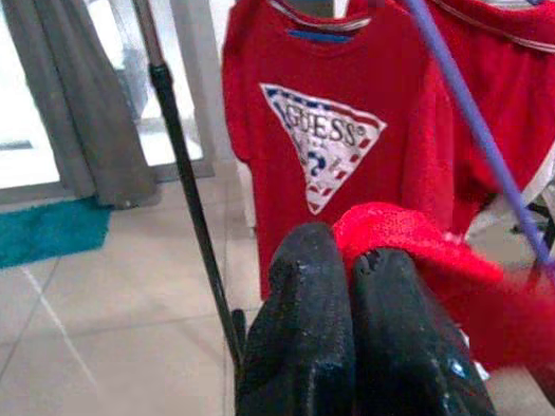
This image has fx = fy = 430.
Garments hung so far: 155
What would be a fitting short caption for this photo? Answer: Gripper handling hanging laundry
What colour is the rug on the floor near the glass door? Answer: The rug is teal.
Range to the printed red T-shirt at x=322, y=135, in inches? Answer: 24.6 inches from the camera.
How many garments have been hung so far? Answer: 155 garments
What's the z-distance of the spot at pixel x=548, y=95 from the camera, in inches? Answer: I'd say 22.0 inches.
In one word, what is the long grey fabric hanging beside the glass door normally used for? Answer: Shading
distance from camera to the spot at pixel x=40, y=300, in inches? Answer: I'd estimate 49.5 inches.
